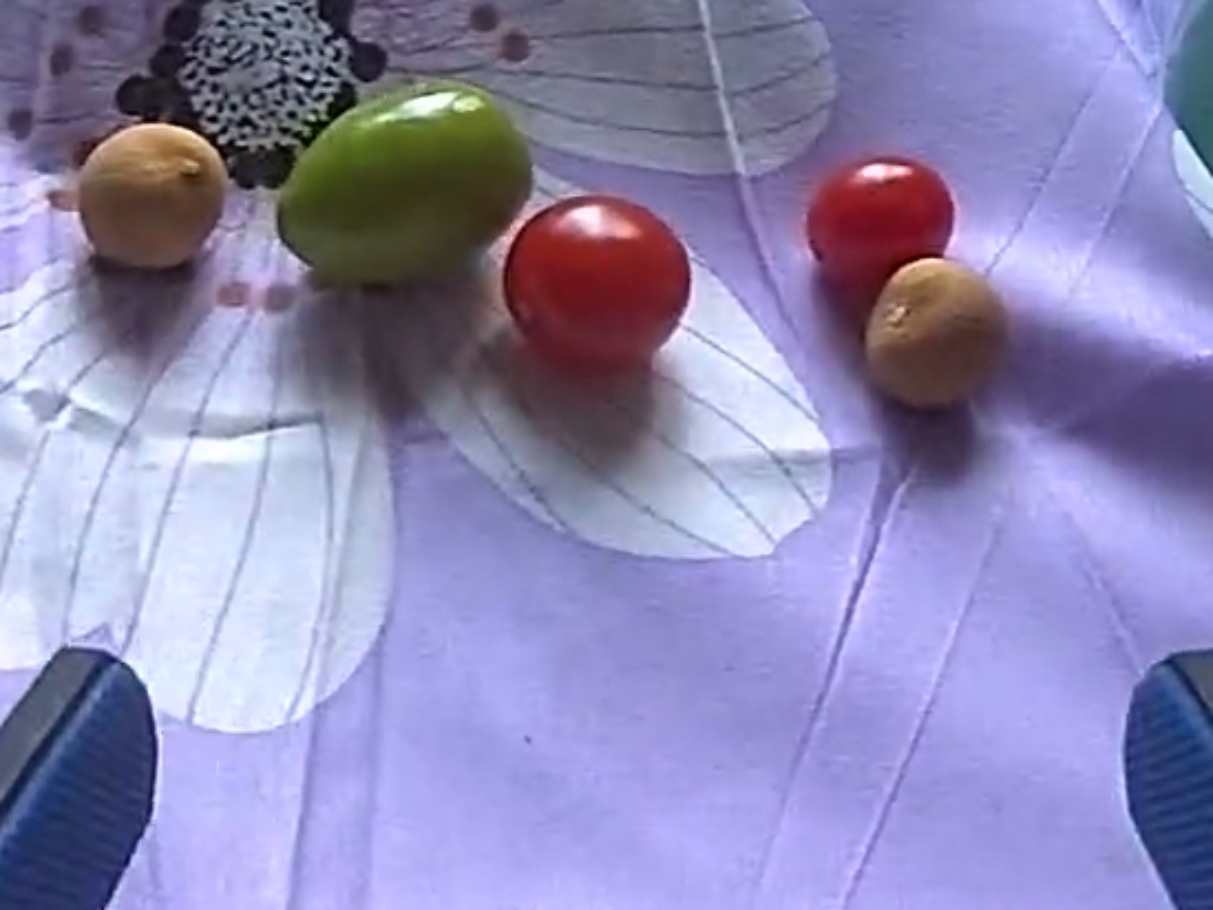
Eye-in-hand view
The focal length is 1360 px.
1. Toward which side of the frame must the tan fruit @ (155,180) be moved to get to the red tomato @ (597,268)? Select left or right.
A: left B: right
B
2. Would a finger opening of 17 mm be too small for the red tomato @ (597,268)?
A: Yes B: No
A
3. Does the width of the green fruit @ (412,180) fall short of 20 mm?
A: Yes B: No
B
4. For the tan fruit @ (155,180), the stationary target, which direction must the green fruit @ (412,180) be moved horizontally in the image?
A: left B: right
A
